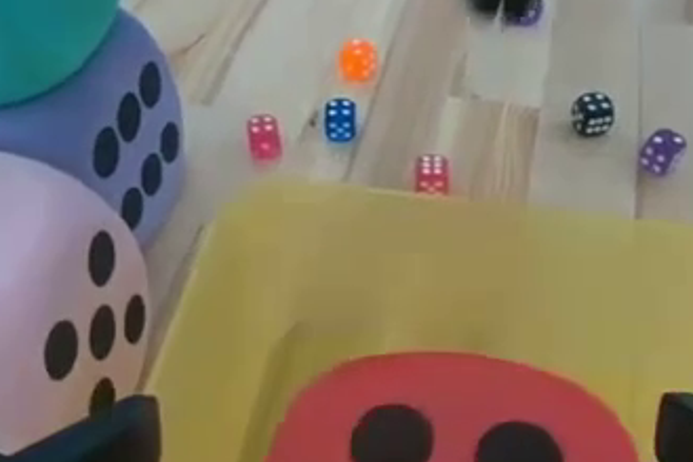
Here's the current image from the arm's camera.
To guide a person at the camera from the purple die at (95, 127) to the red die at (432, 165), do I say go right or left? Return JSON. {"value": "right"}
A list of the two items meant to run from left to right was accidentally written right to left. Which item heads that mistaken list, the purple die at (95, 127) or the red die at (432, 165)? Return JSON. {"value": "the red die"}
